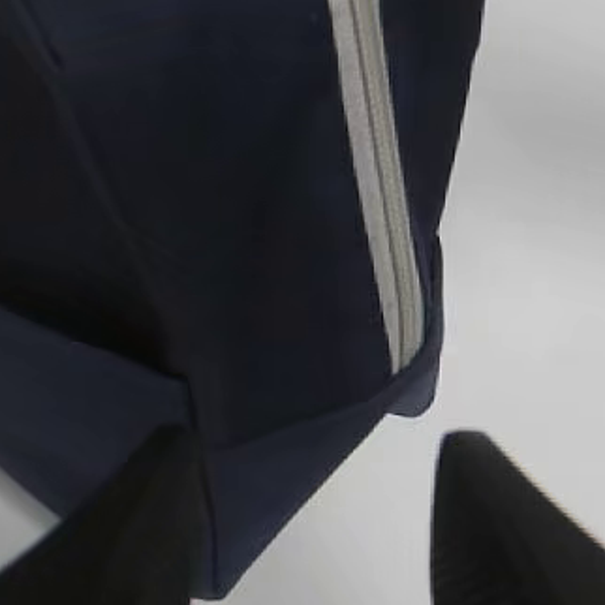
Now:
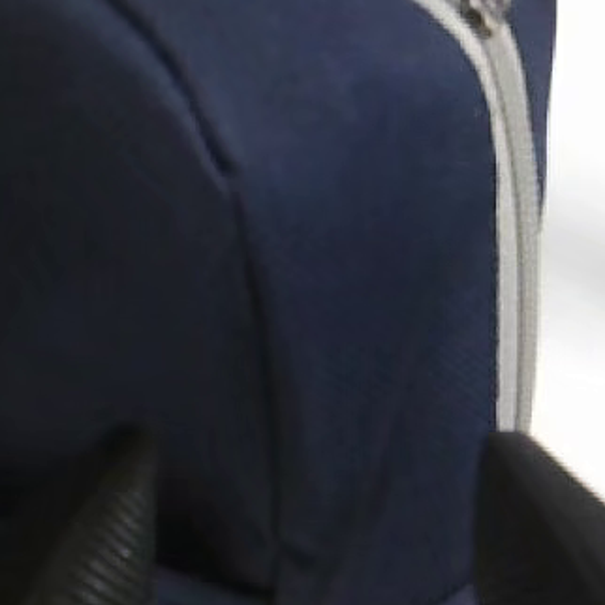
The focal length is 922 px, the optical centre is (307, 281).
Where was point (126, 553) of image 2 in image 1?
on the gripper
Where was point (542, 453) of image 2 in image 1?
on the gripper
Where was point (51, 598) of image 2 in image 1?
on the gripper
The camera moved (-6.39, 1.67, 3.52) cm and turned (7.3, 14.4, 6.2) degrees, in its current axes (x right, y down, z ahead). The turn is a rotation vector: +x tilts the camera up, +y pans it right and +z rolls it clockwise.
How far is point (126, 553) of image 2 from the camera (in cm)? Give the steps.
Match in image 1: it moves with the camera, so can't triangulate
Depth by eye: about 10.3 cm
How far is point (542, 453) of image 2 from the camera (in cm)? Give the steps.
Match in image 1: it moves with the camera, so can't triangulate
Depth by eye: about 11.2 cm
